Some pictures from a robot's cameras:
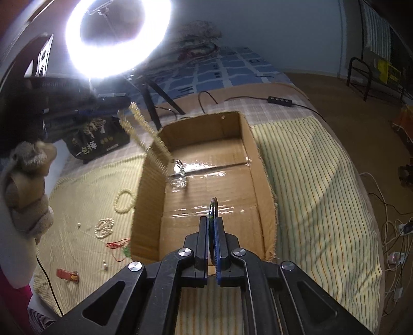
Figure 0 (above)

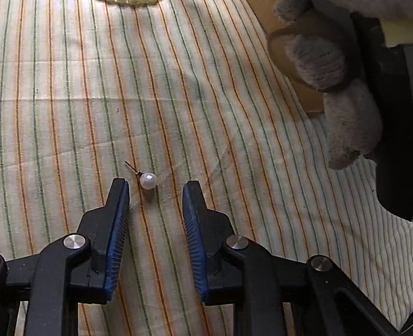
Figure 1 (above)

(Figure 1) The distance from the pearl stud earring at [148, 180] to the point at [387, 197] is 105 mm.
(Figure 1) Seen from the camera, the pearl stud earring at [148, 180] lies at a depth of 133 mm.
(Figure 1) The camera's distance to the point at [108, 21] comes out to 147 mm.
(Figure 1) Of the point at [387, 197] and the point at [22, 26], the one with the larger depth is the point at [22, 26].
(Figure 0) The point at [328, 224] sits 182 mm from the camera.
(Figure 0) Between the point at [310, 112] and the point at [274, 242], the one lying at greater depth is the point at [310, 112].
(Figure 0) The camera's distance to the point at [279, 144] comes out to 283 mm.
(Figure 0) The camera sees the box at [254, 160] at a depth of 234 mm.
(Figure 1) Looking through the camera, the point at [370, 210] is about 201 mm away.
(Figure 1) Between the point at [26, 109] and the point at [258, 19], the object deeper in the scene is the point at [258, 19].
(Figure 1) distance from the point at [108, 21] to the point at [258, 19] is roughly 119 mm
